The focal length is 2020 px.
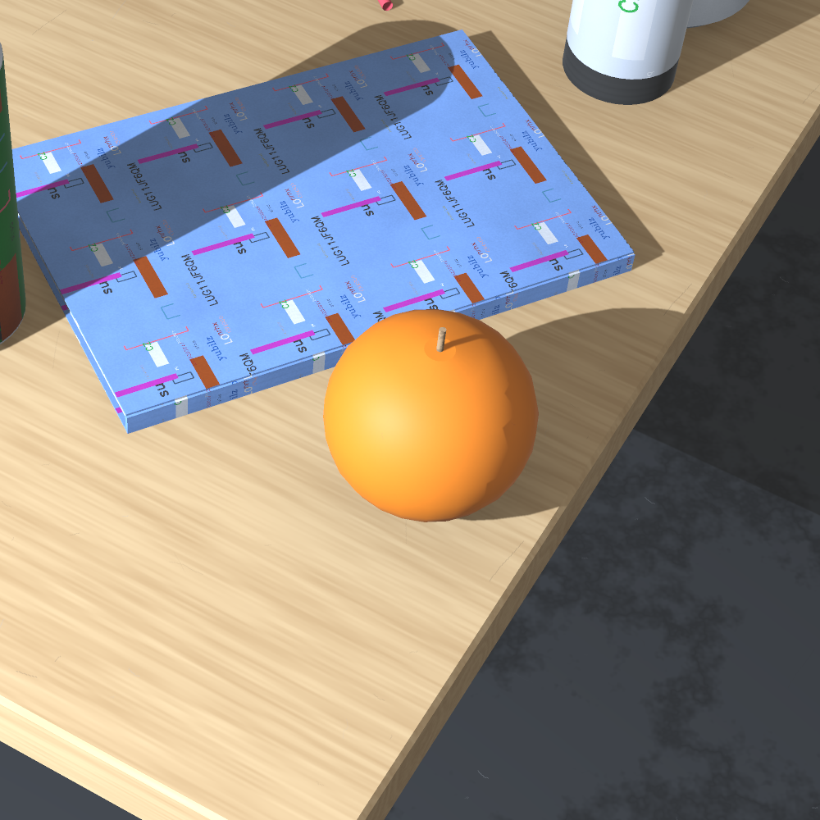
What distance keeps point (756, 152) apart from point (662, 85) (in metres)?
0.052

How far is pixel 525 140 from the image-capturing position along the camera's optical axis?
0.867m

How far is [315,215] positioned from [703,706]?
0.908 metres

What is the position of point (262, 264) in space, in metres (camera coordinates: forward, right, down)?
(0.807, -0.059, -0.058)

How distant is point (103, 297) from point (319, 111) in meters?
0.141

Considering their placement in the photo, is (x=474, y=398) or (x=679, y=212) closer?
(x=474, y=398)

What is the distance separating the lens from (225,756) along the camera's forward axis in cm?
67.3

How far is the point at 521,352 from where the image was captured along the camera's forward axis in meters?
0.802

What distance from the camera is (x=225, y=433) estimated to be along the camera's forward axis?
30.01 inches

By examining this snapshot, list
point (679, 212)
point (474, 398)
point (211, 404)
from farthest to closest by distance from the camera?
point (679, 212) → point (211, 404) → point (474, 398)

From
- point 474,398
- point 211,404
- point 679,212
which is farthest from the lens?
point 679,212

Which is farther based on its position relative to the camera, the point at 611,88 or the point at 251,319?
the point at 611,88

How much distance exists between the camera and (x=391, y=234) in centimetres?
82.3

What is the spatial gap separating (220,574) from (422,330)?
0.372 feet

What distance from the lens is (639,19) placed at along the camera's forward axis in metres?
0.866

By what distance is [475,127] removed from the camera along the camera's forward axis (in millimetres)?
870

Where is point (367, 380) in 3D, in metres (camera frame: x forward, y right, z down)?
(0.701, -0.015, -0.010)

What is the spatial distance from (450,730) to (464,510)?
90.8 centimetres

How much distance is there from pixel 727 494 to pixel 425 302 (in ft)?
3.345

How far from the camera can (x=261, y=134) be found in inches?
33.68

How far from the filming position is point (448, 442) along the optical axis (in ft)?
2.273

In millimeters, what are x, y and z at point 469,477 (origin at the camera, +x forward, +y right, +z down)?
(701, 21, 24)
